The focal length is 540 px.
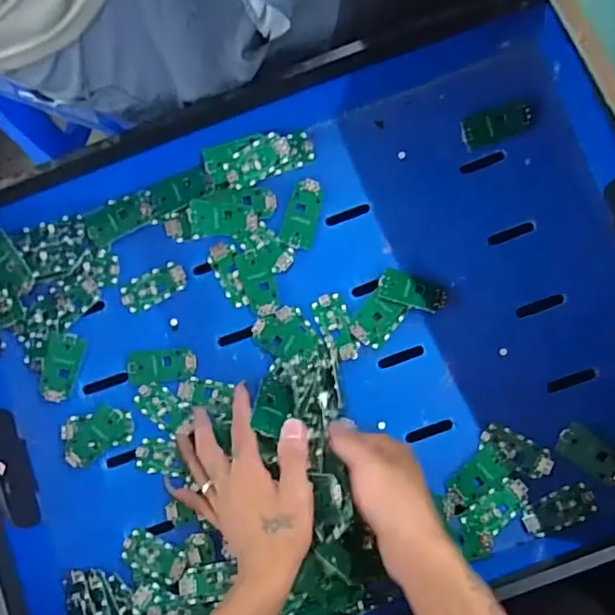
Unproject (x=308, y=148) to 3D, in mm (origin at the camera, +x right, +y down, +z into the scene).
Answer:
(3, -149, 541)

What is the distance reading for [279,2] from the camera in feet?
1.411

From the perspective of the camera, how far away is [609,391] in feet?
1.491

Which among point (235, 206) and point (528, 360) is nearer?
point (528, 360)

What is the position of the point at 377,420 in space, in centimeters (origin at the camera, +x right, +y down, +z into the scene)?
(6.5, 10.5, 48.9)

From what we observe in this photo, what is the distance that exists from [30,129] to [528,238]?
58.5 cm

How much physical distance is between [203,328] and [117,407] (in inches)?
4.25

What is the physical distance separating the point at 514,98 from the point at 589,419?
0.302 metres

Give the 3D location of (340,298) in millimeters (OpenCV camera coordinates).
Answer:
(32, -7, 516)

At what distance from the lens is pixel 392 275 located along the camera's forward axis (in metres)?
0.501

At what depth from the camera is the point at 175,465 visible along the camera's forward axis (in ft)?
1.625

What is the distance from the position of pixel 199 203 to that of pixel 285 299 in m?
0.119

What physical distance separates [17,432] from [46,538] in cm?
10.2

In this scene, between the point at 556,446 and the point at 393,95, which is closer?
the point at 556,446

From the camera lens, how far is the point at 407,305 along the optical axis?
498 mm

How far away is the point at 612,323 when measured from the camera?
0.464 m

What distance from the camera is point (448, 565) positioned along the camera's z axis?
1.067 feet

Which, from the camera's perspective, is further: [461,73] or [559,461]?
[461,73]

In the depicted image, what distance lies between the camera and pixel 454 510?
449mm

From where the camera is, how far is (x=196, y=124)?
1.615ft

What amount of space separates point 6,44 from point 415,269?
356 mm
